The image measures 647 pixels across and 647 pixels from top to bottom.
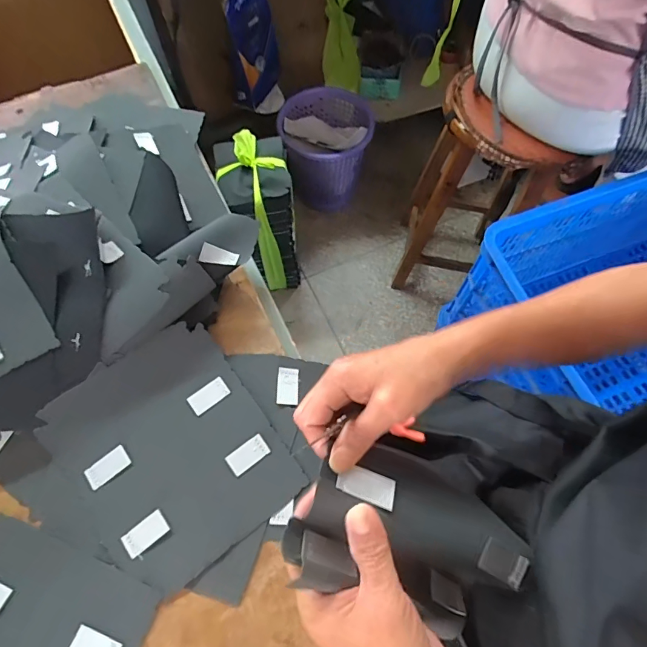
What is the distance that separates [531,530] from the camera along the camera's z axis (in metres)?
0.306

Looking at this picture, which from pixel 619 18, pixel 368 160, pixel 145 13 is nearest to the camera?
pixel 619 18

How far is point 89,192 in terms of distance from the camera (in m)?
0.435

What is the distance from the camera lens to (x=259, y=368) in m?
0.413

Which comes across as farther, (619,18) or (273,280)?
(273,280)

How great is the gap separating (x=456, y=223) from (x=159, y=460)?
4.162ft

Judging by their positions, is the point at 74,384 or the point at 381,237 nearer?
the point at 74,384

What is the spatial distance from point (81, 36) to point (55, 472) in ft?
4.193

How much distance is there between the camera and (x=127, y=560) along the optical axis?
34.4 centimetres

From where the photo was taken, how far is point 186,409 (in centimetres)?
39.3

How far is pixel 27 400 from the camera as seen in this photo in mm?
362

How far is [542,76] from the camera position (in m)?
0.670

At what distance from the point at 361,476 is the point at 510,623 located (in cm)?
16.2

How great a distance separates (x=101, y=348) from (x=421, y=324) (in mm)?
1037

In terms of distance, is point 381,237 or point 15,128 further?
point 381,237

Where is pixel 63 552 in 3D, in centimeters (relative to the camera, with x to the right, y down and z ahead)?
(-21.5, 18.9, 34.9)

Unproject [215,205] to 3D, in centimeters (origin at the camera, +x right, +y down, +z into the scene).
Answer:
(-12.9, -14.1, 50.7)

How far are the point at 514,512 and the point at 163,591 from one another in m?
0.280

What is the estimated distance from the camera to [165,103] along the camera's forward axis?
1.952 ft

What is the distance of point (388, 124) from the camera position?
1.411 metres

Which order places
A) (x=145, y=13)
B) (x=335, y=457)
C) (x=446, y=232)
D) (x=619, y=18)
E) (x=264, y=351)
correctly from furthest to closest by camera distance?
(x=446, y=232), (x=145, y=13), (x=619, y=18), (x=264, y=351), (x=335, y=457)

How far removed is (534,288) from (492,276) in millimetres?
345

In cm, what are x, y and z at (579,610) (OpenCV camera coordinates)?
(11.2, 12.6, 18.5)
